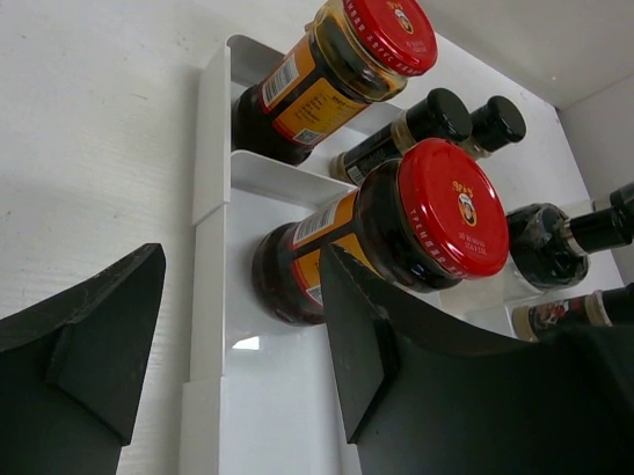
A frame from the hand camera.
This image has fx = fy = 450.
Should you shift left or right to be lined up with the black lid at (498, 122)?
A: left
B: right
B: right
How big is the gap between the gripper tips and the red-capped bottle at (423, 220)?
A: 8.1 centimetres
B: 11.5 centimetres
C: 16.2 centimetres
A: 8.1 centimetres
depth of the black lid at (498, 122)
A: 166.2 centimetres
B: 15.7 centimetres
C: 34.4 centimetres
D: 75.6 centimetres
C: 34.4 centimetres
